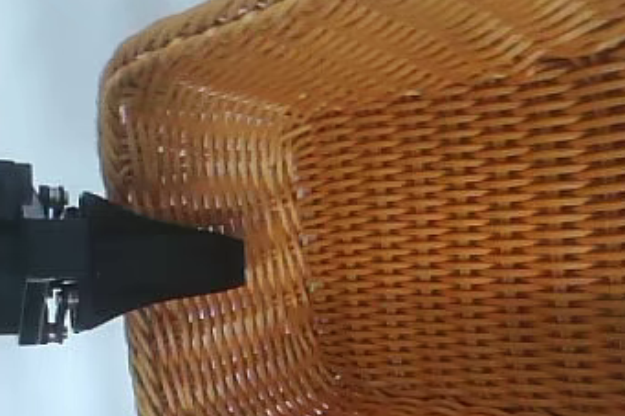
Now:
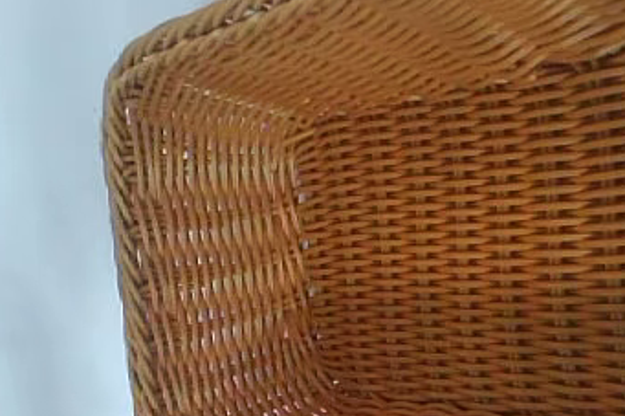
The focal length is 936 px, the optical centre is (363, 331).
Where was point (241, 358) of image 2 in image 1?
[242, 354]
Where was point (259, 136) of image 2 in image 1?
[255, 132]
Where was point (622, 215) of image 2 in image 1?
[624, 211]
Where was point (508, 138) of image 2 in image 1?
[508, 133]
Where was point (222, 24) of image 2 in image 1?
[216, 23]
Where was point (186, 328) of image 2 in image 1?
[187, 326]
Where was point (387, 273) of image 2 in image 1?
[389, 269]
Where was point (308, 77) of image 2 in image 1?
[306, 74]
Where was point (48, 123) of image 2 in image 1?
[44, 118]
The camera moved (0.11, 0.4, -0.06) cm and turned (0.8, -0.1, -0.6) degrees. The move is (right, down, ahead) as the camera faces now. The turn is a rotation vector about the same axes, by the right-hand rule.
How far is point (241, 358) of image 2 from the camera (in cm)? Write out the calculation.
Same point in image 1: (242, 354)
Lens distortion: small
Corrected for the turn = (242, 354) rotated by (-0.8, 0.1, 0.6) degrees = (243, 366)
Shift in y = 366 - 358 = 8 px, too small to triangulate
Depth ≈ 41.6 cm
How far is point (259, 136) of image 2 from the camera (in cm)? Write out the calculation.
Same point in image 1: (255, 132)
Lens distortion: small
Corrected for the turn = (255, 132) rotated by (-0.8, 0.1, 0.6) degrees = (259, 145)
Shift in y = 145 - 136 = 9 px, too small to triangulate
Depth ≈ 41.1 cm
